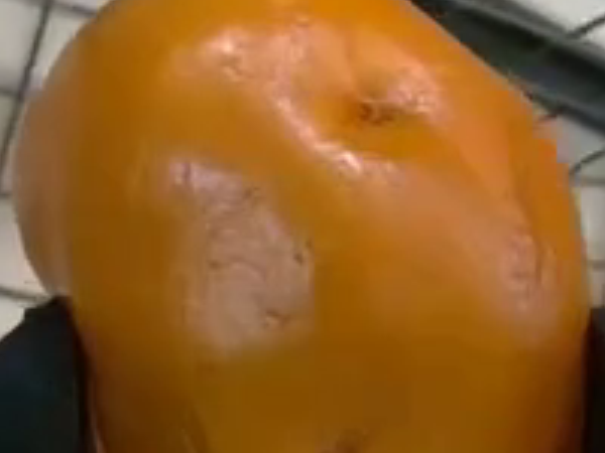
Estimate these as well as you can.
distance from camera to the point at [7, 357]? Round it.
Around 0.09 meters.
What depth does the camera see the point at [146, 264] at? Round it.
Around 0.09 meters.
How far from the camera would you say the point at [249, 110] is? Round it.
Around 0.10 meters.
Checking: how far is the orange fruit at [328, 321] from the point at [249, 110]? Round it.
Around 0.02 meters.
